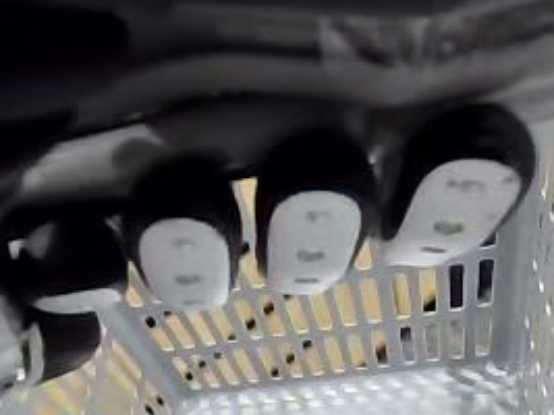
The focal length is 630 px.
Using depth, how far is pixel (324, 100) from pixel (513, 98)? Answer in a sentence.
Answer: The distance separating pixel (324, 100) and pixel (513, 98) is roughly 23 millimetres.
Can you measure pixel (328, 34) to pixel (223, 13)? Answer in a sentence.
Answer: The straight-line distance between pixel (328, 34) and pixel (223, 13) is 12 millimetres.
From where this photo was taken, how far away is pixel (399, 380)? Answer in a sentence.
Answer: Pixel (399, 380) appears at a camera distance of 383 millimetres.
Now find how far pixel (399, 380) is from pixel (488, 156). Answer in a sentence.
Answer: The 3D distance between pixel (488, 156) and pixel (399, 380) comes to 325 millimetres.
